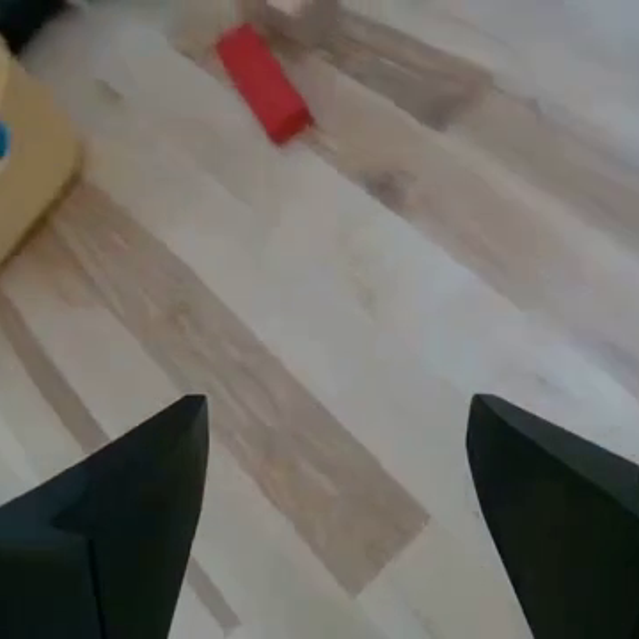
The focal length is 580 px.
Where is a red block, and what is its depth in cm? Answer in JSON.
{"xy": [274, 100], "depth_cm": 29.7}
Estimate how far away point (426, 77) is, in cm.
28.8
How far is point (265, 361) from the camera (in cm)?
27.5
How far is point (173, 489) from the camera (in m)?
0.083
